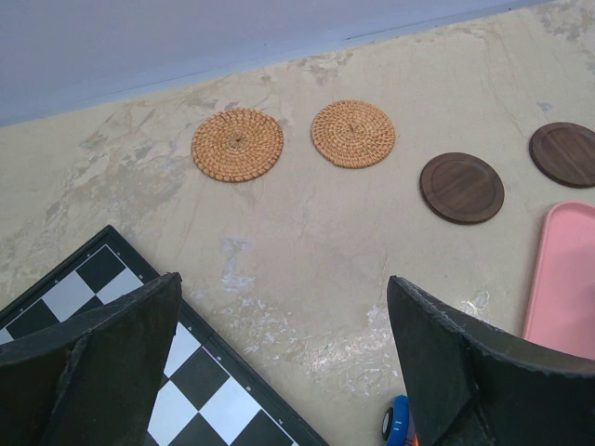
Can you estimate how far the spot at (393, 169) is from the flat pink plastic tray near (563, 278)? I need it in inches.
Around 7.8 inches.

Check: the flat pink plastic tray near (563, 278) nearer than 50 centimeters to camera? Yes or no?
Yes.

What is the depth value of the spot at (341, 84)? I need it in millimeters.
Around 470 millimeters.

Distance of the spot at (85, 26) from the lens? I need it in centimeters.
Around 41.5 centimeters.

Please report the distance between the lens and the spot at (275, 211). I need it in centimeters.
Around 38.8 centimeters.

